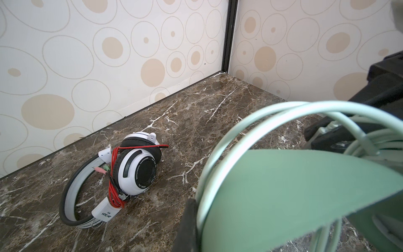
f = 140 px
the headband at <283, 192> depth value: 5.9 cm
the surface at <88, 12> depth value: 36.1 cm
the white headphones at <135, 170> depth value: 29.4 cm
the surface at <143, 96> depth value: 58.1 cm
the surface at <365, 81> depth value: 46.2 cm
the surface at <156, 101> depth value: 62.6 cm
